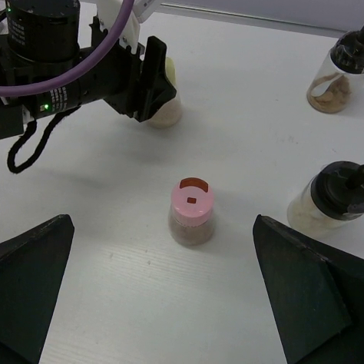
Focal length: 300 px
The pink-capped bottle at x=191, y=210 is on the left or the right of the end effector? right
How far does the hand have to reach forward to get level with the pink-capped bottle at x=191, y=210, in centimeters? approximately 10.1 centimeters
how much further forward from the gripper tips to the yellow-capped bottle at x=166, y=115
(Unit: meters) approximately 0.284 meters
